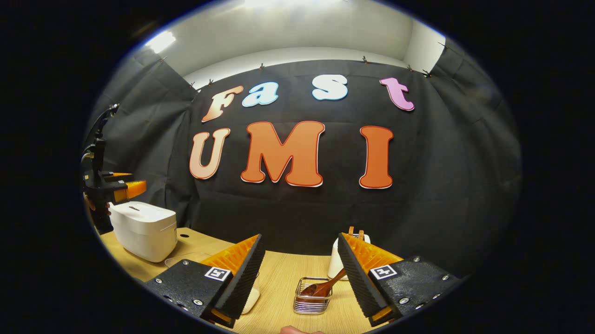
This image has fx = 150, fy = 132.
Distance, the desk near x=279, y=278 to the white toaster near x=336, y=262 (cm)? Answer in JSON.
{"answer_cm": 20.2}
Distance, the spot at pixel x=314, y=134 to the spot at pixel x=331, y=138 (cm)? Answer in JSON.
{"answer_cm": 7.6}
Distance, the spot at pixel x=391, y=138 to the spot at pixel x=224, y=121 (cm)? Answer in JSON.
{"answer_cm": 88.8}
